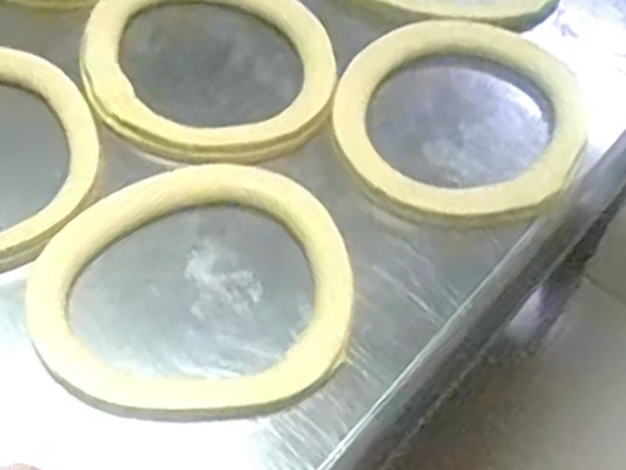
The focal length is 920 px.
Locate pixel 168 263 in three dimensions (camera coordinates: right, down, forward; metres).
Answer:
(-0.084, 0.017, 0.533)

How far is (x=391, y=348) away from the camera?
0.519 meters

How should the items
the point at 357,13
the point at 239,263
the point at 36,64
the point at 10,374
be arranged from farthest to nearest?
the point at 357,13 → the point at 36,64 → the point at 239,263 → the point at 10,374

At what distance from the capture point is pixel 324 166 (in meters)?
0.576

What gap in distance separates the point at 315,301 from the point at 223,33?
0.764 feet

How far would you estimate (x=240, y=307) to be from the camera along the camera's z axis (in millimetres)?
521

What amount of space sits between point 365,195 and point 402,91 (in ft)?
0.307

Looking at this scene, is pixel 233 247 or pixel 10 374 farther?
pixel 233 247

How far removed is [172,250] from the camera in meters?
0.539

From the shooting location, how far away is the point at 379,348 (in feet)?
1.698

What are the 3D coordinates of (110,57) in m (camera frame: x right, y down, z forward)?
(-0.136, -0.119, 0.609)

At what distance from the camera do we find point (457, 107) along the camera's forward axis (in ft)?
2.047

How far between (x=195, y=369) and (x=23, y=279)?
0.376ft

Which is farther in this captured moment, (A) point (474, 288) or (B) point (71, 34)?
(B) point (71, 34)

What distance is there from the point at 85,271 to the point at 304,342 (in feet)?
0.432

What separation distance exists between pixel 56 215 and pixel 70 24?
17.6 cm

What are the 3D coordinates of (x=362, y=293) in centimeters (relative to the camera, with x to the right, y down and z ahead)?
(2.8, 3.3, 52.8)

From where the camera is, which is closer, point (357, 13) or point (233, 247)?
point (233, 247)

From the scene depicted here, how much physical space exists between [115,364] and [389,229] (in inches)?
7.10

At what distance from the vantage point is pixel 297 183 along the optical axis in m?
0.557

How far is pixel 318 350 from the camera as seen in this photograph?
0.499 m

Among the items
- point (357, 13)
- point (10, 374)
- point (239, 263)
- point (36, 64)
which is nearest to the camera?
point (10, 374)

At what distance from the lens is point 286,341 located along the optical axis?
0.507 meters
